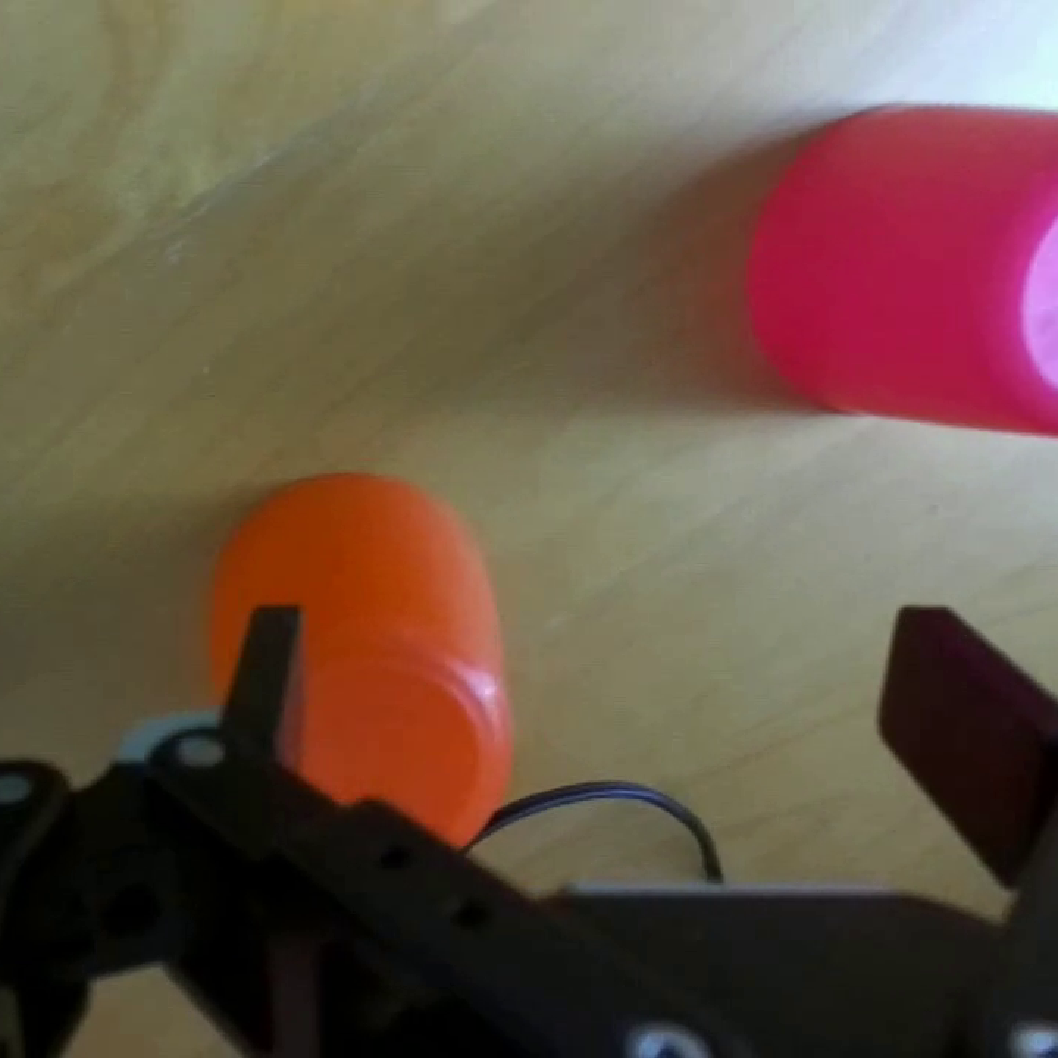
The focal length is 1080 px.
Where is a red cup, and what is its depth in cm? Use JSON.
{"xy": [1008, 252], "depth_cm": 19.1}
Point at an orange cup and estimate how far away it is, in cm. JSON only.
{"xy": [356, 553], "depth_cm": 23.5}
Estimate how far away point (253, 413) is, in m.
0.271
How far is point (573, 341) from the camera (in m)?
0.273
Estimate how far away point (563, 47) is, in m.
0.252
